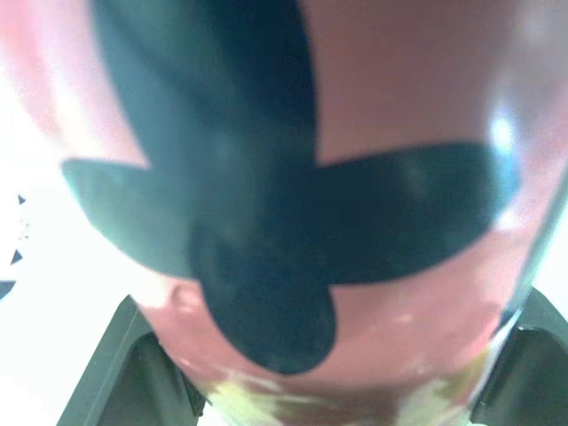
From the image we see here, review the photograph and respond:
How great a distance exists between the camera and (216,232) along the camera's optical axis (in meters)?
0.066

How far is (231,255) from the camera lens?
6.8 cm

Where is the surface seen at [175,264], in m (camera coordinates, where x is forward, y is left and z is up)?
(0.072, 0.022, -0.011)

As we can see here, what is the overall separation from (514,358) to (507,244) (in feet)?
0.077

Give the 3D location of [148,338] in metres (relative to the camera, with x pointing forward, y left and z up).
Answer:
(0.069, 0.027, -0.025)

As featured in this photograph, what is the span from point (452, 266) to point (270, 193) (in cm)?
3.7

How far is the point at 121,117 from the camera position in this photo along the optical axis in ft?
0.197

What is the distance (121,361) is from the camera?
6.4 centimetres

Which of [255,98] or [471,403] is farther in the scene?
[471,403]

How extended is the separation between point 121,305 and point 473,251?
70 millimetres

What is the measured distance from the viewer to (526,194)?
6.3 cm

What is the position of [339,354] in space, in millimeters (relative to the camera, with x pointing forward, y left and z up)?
(78, -12, -32)

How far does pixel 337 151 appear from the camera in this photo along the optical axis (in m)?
0.056

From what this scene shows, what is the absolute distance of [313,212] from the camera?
6.1 cm

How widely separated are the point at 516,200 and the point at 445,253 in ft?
0.052

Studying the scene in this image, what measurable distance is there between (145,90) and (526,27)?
0.190 ft

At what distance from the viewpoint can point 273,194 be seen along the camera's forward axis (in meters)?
0.061

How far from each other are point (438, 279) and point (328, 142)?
0.035 m

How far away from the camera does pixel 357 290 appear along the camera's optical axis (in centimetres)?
6.7
